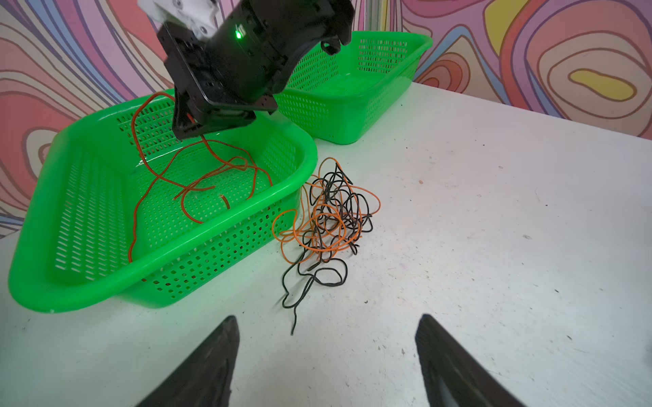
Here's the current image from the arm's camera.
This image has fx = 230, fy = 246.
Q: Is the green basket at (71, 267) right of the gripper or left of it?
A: From what I can see, left.
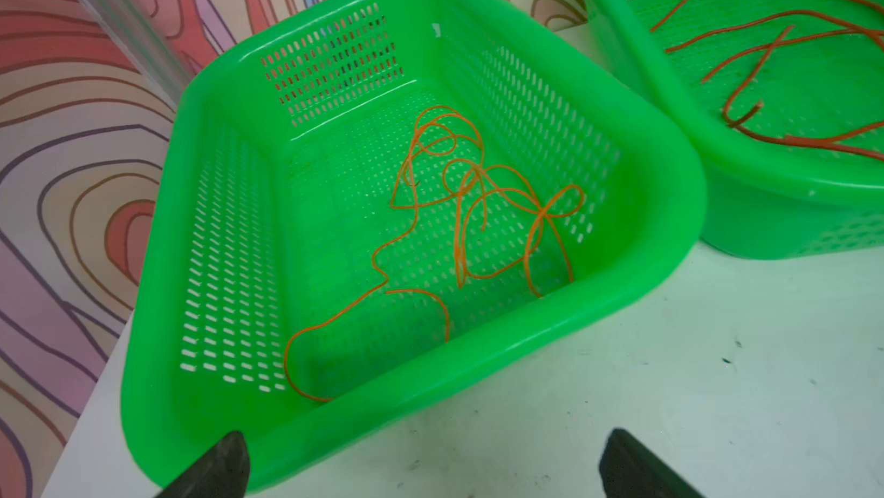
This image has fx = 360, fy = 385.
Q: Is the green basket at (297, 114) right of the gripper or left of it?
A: From what I can see, left.
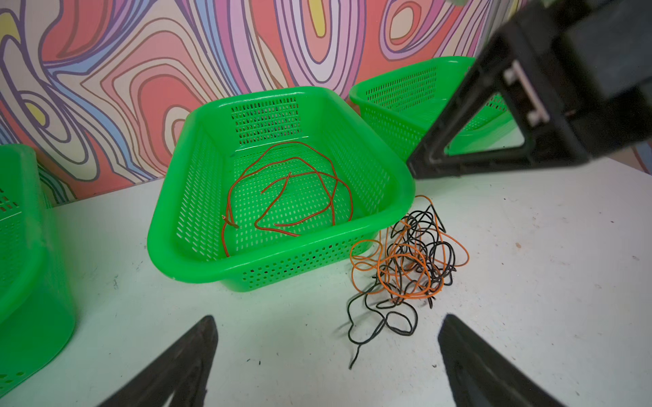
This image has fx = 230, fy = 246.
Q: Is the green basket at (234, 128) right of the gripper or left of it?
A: From what I can see, left.
